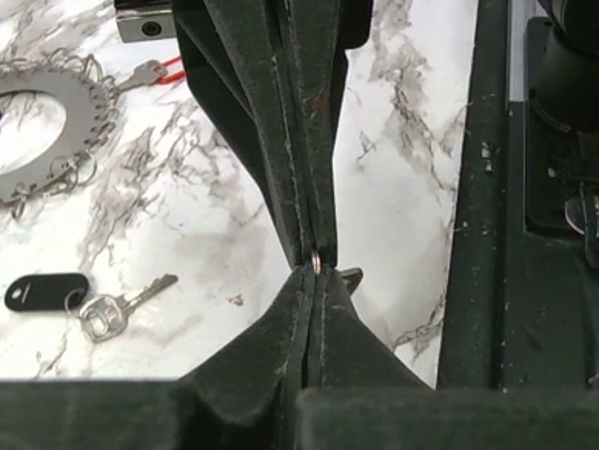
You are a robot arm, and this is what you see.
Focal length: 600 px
- the spot at (294, 262)/the spot at (225, 170) closer to camera: The spot at (294, 262)
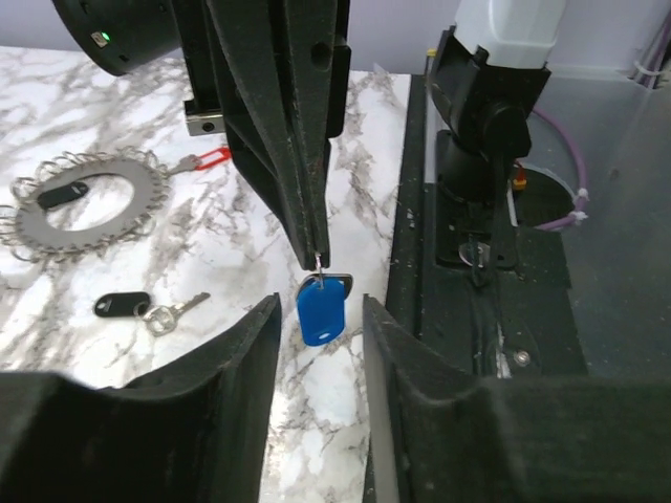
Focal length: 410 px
- the spot at (88, 39)/the spot at (184, 367) closer to camera: The spot at (184, 367)
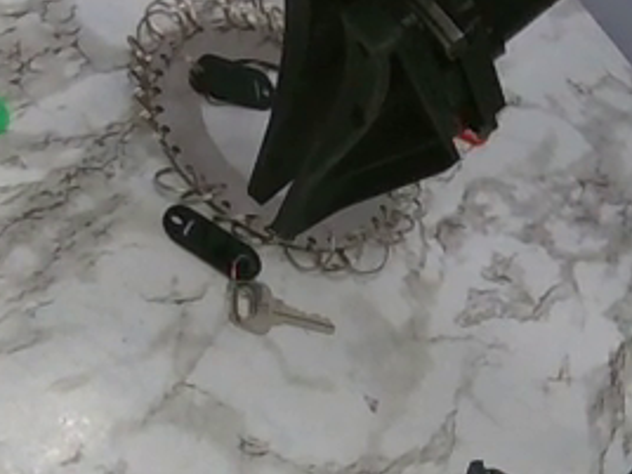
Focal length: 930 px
- the spot at (331, 338)/the spot at (428, 255) closer to camera: The spot at (331, 338)
